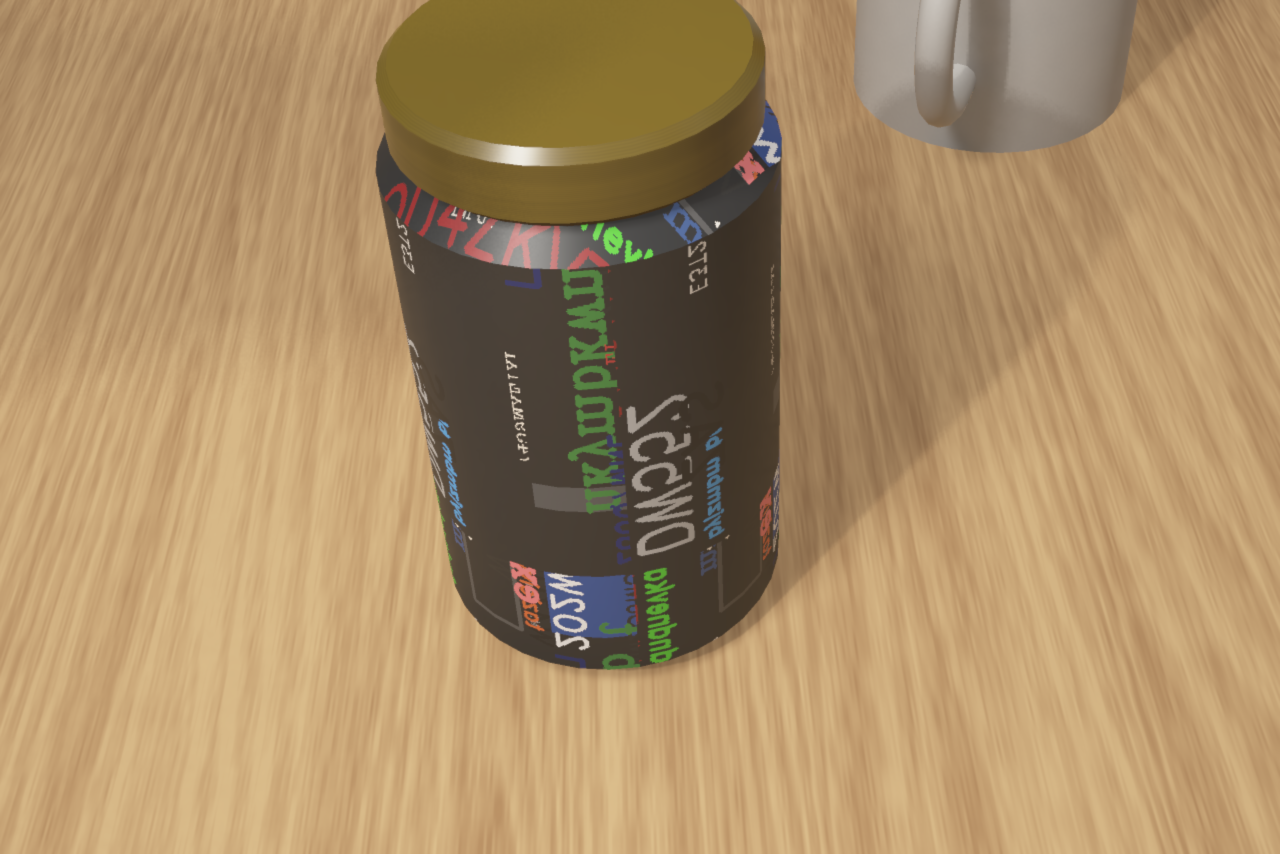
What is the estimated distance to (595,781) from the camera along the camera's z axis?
32.8 cm

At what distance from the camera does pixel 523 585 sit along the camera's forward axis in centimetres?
32.9

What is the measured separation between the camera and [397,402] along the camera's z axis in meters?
0.413

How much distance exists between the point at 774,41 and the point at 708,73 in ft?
0.869

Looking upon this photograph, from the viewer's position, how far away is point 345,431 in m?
0.407

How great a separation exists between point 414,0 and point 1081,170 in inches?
9.07

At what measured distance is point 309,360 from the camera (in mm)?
427

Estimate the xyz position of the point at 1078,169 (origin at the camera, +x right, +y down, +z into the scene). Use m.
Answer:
(0.123, -0.072, 0.471)

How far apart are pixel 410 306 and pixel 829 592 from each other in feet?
0.385

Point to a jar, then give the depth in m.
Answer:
(592, 312), 0.278 m

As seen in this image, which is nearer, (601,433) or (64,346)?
(601,433)

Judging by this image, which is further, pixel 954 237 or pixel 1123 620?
pixel 954 237

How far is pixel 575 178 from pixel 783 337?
168mm

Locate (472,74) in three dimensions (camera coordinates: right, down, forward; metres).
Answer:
(-0.028, -0.059, 0.279)

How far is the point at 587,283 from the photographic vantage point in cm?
27.3

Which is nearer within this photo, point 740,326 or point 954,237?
point 740,326

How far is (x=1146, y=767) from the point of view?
0.324m

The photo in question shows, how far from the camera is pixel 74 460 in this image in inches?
15.90
